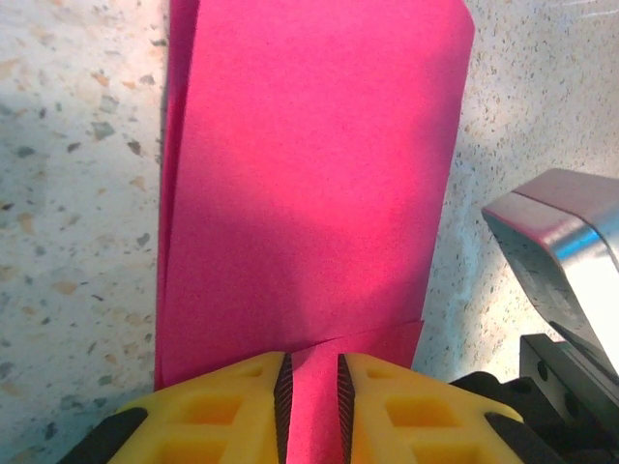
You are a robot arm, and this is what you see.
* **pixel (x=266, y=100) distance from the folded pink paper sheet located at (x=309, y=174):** 2.0 centimeters
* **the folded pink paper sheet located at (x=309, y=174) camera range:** 9.3 centimeters
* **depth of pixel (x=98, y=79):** 6.1 centimeters
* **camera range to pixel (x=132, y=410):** 6.2 centimeters
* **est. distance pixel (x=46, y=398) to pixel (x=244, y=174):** 5.3 centimeters
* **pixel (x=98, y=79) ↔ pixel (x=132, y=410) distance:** 5.5 centimeters
